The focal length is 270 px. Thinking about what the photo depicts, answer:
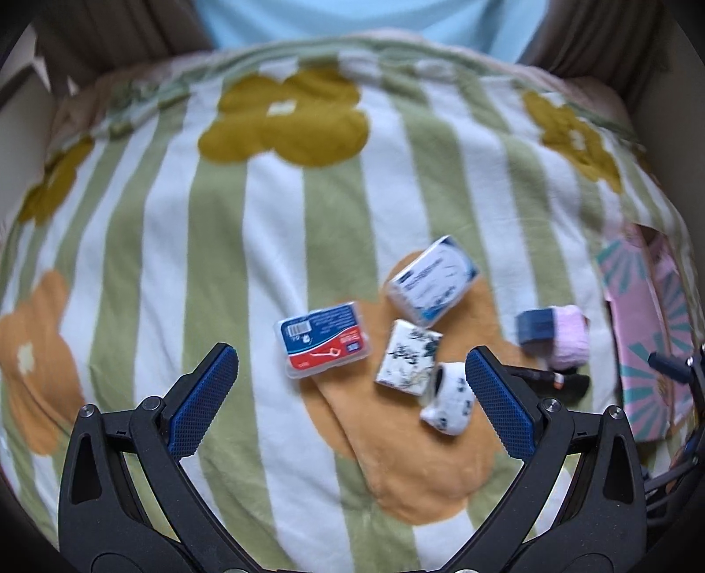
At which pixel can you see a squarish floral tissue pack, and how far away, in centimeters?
(408, 356), 23.1 centimeters

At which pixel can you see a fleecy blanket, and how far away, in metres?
(273, 229), 0.275 metres

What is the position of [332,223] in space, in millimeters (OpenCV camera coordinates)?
(-21, -51, 285)

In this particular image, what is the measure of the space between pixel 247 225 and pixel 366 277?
137mm

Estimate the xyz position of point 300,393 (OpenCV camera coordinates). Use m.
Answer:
(-0.048, 0.111, 0.227)

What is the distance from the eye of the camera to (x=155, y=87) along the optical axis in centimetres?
38.0

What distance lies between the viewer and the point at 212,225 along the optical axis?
10.56 inches

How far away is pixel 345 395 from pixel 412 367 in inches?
2.62

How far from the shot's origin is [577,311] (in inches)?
9.33

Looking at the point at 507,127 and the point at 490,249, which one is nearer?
the point at 490,249

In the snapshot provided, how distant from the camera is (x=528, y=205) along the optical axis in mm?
318

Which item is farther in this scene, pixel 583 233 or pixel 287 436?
pixel 583 233

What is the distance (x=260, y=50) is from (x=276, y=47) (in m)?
0.03

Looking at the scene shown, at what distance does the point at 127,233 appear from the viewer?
10.15 inches

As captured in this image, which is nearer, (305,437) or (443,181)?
(305,437)

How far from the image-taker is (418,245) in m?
0.29

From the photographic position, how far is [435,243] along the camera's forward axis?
0.861 ft

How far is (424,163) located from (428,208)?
63 mm

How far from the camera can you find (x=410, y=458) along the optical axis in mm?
207
